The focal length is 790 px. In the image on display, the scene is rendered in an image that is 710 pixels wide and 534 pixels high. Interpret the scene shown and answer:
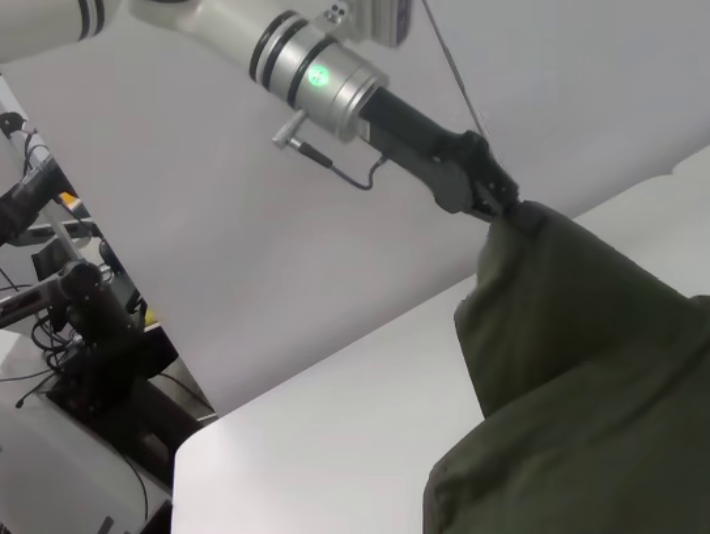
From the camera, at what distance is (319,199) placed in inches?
32.30

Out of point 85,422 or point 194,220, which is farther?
point 85,422

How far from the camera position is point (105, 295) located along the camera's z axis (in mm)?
1610

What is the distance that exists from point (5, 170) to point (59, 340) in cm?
48.6

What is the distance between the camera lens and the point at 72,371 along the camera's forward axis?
169.2cm

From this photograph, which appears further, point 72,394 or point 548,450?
point 72,394

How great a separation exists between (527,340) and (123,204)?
0.427m

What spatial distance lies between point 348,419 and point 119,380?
1.257 metres

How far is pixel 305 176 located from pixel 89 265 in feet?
3.021

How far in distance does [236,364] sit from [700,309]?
0.491 metres

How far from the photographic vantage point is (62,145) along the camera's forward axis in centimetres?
76.2

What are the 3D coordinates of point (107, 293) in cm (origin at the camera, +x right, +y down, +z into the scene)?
(-49.8, 5.4, 161.7)

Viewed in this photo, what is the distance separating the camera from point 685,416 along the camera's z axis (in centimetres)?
45.4

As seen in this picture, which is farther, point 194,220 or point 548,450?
point 194,220

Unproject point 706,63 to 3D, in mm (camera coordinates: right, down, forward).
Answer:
(377, -218, 849)

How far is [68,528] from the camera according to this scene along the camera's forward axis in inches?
74.47

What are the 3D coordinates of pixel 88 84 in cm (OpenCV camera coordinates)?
(-24.8, -17.0, 74.5)

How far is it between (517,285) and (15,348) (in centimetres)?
163.9

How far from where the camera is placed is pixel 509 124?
82.9 cm

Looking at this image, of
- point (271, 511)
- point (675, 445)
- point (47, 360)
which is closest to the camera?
point (675, 445)

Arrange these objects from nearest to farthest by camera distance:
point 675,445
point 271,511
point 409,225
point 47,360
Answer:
point 675,445 < point 271,511 < point 409,225 < point 47,360

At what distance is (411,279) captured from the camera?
2.845 feet

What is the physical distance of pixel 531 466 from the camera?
488mm
